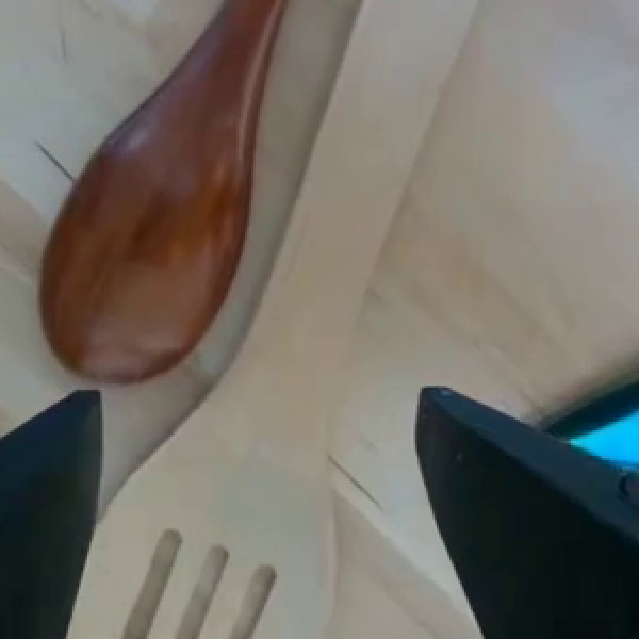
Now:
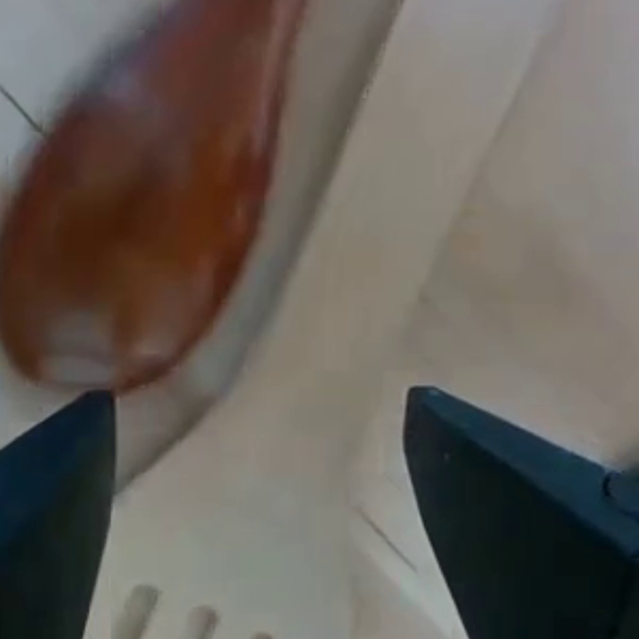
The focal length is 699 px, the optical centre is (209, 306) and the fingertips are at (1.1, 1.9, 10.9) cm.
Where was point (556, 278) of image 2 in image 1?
[474, 271]
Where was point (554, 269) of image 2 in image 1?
[472, 264]
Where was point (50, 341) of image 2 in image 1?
[88, 342]
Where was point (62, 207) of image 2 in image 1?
[94, 240]
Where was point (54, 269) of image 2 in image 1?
[88, 287]
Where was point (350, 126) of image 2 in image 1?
[308, 160]
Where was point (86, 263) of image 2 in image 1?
[112, 280]
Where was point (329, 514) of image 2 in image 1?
[310, 466]
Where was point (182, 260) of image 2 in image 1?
[185, 275]
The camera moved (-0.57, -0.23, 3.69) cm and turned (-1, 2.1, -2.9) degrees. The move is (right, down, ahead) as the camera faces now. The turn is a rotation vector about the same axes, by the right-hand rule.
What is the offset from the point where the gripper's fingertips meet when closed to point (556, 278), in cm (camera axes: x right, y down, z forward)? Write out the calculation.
In image 1: (474, 271)
Lens distortion: small
With the camera's turn undone = (474, 271) rotated by (1, -2.1, 2.9) degrees = (447, 272)
Disparity in x = 447 − 556 = -109 px
Pixels from centre = 447 − 209 = 238 px
Depth = (focal length × move right − pixels from centre × move ahead) / disparity = (699 × (-0.57) − 238 × 3.69) / (-109) = (-398.43 − 878.22) / (-109) = -1276.65 / (-109) = 11.7 cm
Right of the camera = (x − centre x) × depth / focal length = (556 − 209) × 11.7 / 699 = 5.8 cm
Down from the camera = (y − centre y) × depth / focal length = (278 − 306) × 11.7 / 699 = -0.5 cm
From the fingertips = (right, down, depth) − fingertips = (5.8, -0.5, 11.7) − (1.1, 1.9, 10.9) = (4.7, -2.4, 0.8) cm
Between the fingers? no
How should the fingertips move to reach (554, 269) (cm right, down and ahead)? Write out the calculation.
In image 1: (472, 264)
Lens distortion: small
With the camera's turn undone = (472, 264) rotated by (1, -2.1, 2.9) degrees = (445, 265)
Disparity in x = 445 − 554 = -109 px
Pixels from centre = 445 − 209 = 236 px
Depth = (focal length × move right − pixels from centre × move ahead) / disparity = (699 × (-0.57) − 236 × 3.69) / (-109) = (-398.43 − 870.84) / (-109) = -1269.27 / (-109) = 11.6 cm
Right of the camera = (x − centre x) × depth / focal length = (554 − 209) × 11.6 / 699 = 5.7 cm
Down from the camera = (y − centre y) × depth / focal length = (269 − 306) × 11.6 / 699 = -0.6 cm
From the fingertips = (right, down, depth) − fingertips = (5.7, -0.6, 11.6) − (1.1, 1.9, 10.9) = (4.6, -2.5, 0.7) cm
Between the fingers? no
